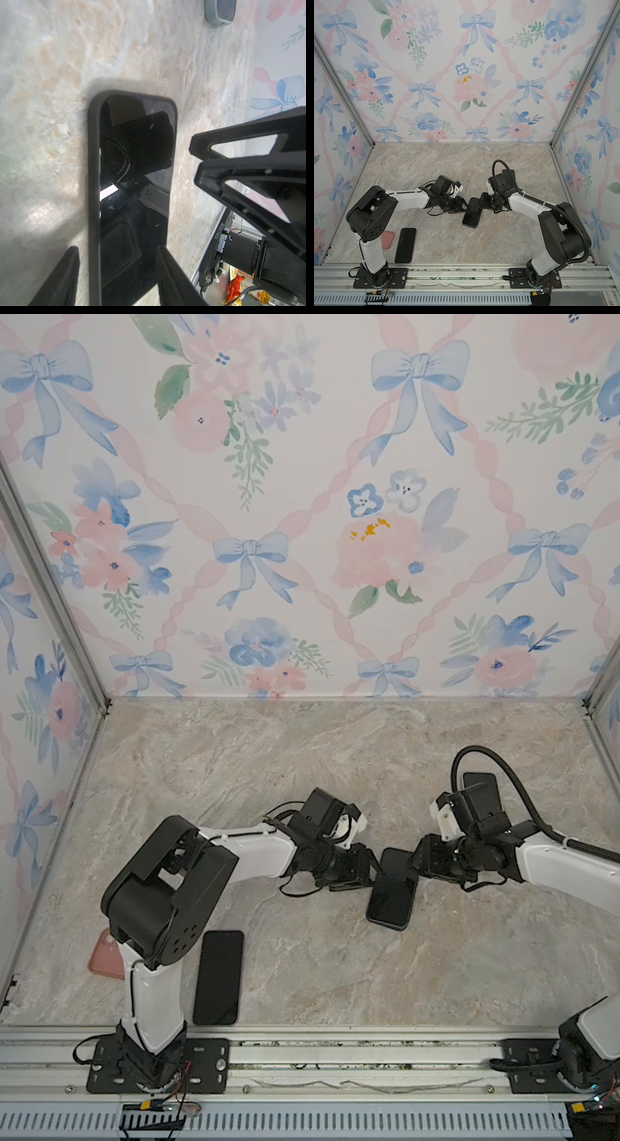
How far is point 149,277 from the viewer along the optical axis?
142 mm

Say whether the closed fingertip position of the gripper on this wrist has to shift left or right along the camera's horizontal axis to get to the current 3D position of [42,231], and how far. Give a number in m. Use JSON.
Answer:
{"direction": "left", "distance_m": 0.034}

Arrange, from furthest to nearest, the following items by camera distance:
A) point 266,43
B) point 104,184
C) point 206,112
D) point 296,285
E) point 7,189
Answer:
point 266,43 → point 296,285 → point 206,112 → point 104,184 → point 7,189

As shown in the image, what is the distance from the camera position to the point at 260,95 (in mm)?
545

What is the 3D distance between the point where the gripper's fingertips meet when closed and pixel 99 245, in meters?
0.01

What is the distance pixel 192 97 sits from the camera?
7.85 inches

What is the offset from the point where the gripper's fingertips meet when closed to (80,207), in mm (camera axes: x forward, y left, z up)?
(1, 21, 23)

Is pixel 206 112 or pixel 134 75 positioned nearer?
pixel 134 75

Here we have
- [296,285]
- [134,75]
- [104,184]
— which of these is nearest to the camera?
[104,184]

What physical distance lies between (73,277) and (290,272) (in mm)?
384

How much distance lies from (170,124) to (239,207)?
0.220 ft

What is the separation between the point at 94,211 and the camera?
9.4cm

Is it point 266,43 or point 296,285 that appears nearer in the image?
point 296,285

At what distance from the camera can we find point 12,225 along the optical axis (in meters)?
0.06

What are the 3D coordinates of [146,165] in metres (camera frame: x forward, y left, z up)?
(0.119, 0.006, -0.008)

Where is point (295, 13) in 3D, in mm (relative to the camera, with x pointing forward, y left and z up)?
(457, -303, 285)

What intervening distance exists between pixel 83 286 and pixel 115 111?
4.13 inches

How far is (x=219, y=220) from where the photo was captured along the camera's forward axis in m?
0.41

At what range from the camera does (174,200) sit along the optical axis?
0.655ft

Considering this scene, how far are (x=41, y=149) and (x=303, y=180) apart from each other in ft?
0.40

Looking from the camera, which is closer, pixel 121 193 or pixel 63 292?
pixel 63 292

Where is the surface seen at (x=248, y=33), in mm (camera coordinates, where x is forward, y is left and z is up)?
(368, -171, 207)

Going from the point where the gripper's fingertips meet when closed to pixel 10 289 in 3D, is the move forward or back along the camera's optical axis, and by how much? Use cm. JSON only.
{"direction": "back", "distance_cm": 2.6}

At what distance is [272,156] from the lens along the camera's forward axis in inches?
3.99

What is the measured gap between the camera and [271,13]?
47.1 cm

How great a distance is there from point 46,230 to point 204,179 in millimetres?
92

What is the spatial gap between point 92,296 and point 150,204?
6.8 cm
